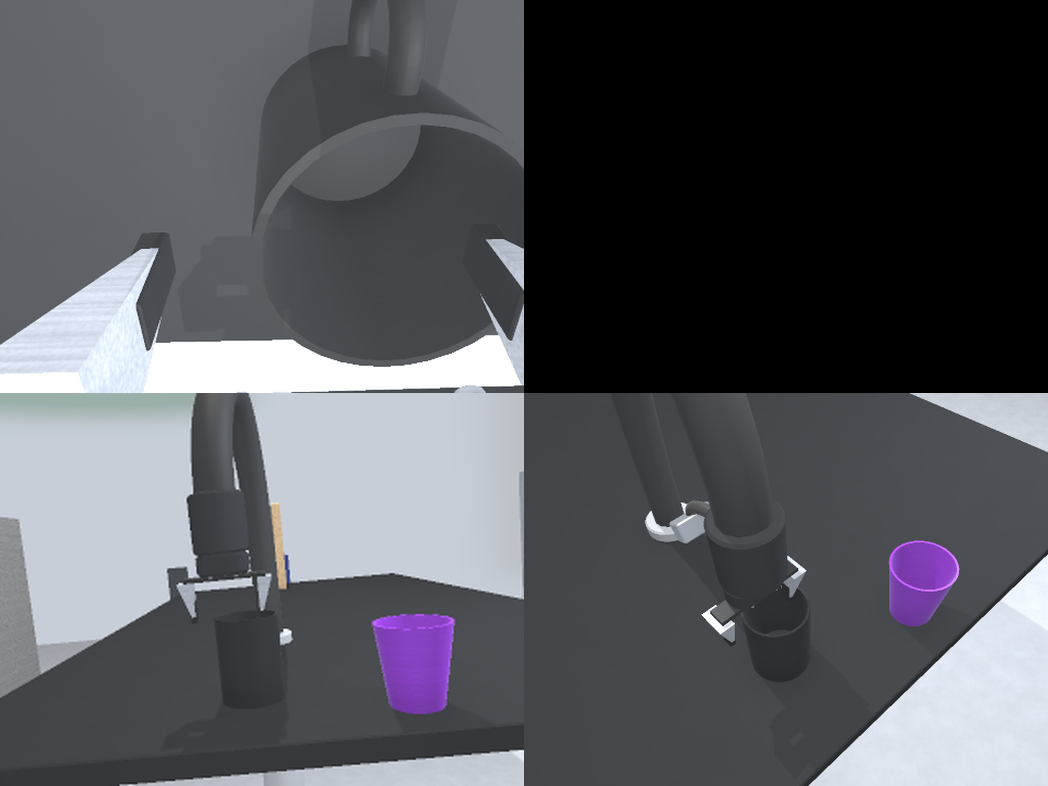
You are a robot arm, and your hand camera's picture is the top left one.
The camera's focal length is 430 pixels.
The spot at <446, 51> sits 201 mm from the camera.
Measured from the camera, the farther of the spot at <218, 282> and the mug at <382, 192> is the spot at <218, 282>.
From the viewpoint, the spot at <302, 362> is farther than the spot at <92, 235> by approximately 1026 mm.
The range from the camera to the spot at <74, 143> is 228 mm.
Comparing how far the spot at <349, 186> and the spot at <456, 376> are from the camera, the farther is the spot at <456, 376>.
